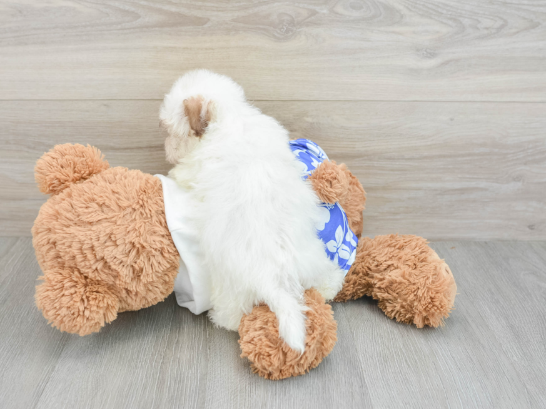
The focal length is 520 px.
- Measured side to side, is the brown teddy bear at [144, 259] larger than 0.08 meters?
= Yep.
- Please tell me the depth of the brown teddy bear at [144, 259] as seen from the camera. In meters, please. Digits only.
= 0.485
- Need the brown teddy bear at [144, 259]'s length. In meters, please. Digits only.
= 0.400
